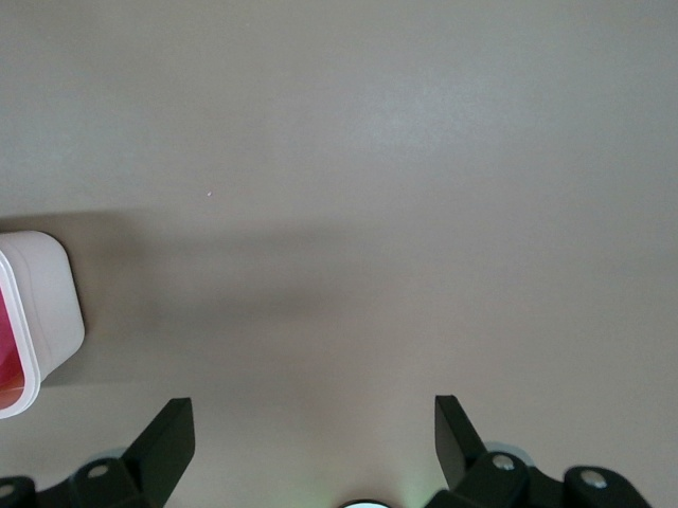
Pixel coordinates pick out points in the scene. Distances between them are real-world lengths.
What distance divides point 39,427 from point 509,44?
0.911 metres

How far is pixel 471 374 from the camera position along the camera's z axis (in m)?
0.620

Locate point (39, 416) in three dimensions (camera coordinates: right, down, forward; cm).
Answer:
(-49.3, 26.3, 66.3)

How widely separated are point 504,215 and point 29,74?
67.3cm

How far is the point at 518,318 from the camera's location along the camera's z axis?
59.8cm

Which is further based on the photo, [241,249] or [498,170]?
[241,249]

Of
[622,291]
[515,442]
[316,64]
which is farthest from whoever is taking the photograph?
[515,442]

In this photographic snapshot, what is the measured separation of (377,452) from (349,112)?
52.1 cm

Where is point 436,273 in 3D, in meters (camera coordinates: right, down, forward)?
(0.137, 0.026, 0.588)

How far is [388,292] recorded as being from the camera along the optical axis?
59.6cm

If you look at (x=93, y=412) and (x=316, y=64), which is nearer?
(x=316, y=64)

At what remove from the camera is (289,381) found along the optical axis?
0.633m

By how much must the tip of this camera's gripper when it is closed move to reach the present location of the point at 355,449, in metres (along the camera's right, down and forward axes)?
(0.033, 0.252, 0.492)

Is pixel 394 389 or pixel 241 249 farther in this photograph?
pixel 394 389

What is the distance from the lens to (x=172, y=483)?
5.11 inches

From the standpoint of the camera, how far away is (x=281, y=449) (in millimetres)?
661

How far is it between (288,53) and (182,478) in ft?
2.244

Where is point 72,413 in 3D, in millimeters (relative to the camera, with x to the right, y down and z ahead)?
(-437, 257, 660)

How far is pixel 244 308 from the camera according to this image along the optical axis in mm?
609

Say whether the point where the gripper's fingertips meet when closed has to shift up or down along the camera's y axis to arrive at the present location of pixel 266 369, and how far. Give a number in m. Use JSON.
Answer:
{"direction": "down", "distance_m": 0.116}

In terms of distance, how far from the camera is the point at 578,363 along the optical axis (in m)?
0.610

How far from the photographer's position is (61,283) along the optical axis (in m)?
0.563

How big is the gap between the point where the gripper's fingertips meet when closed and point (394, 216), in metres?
0.433

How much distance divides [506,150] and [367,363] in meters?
0.363

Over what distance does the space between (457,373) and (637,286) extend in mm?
285

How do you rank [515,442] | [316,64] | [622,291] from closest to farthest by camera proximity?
1. [316,64]
2. [622,291]
3. [515,442]

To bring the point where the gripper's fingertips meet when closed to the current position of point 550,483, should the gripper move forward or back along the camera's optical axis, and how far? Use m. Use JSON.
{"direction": "back", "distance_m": 0.061}
